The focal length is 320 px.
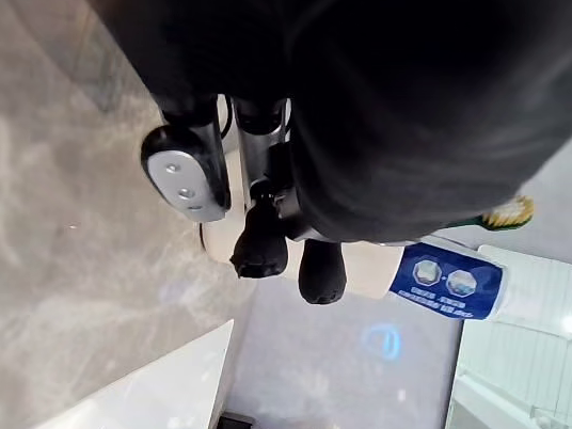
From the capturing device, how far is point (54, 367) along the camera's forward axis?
10.9cm

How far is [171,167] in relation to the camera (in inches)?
3.79

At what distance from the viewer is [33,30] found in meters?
0.08

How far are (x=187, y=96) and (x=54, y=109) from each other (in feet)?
0.12

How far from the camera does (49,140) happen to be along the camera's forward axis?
88 millimetres

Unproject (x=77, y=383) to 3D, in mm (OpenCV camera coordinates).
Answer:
(-77, 63, 122)

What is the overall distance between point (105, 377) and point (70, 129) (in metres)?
0.10

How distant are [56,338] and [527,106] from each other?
13.4 centimetres

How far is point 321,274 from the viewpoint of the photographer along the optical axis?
116mm

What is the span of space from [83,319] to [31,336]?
0.067 feet

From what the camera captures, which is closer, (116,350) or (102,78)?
(102,78)

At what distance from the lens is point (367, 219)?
66mm

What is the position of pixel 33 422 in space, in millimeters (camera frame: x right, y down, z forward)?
(-81, 67, 104)

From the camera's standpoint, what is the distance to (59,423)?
235mm

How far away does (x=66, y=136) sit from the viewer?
0.09 metres

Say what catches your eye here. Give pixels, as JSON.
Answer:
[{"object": "mug", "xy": [366, 284]}, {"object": "toothpaste tube", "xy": [454, 284]}]

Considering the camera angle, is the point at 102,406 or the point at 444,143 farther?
the point at 102,406

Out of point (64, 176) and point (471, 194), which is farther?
point (64, 176)
